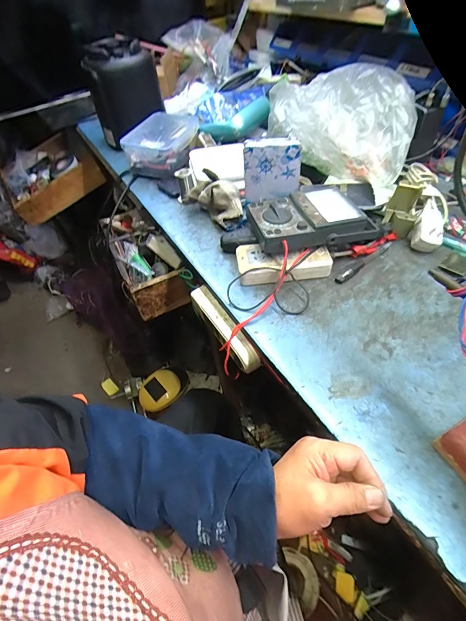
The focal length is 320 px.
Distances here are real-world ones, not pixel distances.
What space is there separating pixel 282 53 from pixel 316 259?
82.5 centimetres

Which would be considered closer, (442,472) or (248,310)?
(442,472)

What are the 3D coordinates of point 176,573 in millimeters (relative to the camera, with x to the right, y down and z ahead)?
(-53, 246, 304)

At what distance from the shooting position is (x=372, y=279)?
0.521 m

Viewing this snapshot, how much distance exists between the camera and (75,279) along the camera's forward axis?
1642 mm

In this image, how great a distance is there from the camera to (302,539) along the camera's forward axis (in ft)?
3.143

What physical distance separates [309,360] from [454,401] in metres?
0.170

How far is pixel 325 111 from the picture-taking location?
1.868 ft

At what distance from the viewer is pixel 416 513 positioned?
1.023ft

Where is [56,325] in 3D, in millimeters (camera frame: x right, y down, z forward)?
(-896, 75, 1654)

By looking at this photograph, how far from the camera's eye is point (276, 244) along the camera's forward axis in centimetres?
49.9

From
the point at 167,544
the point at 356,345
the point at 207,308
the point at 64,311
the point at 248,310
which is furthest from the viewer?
the point at 64,311

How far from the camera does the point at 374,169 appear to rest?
1.872ft

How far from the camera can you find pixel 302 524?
0.286 m

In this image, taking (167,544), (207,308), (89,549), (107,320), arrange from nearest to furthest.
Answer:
1. (89,549)
2. (167,544)
3. (207,308)
4. (107,320)

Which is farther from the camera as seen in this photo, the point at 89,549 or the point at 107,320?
the point at 107,320

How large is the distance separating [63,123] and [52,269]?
901 mm

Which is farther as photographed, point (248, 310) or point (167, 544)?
point (248, 310)

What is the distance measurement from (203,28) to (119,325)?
1.160 meters

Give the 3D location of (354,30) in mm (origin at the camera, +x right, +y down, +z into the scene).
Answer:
(309, -714, 829)

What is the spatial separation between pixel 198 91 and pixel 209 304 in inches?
34.43

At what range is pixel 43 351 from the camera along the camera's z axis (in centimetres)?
159.0

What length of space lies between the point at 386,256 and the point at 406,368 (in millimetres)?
221
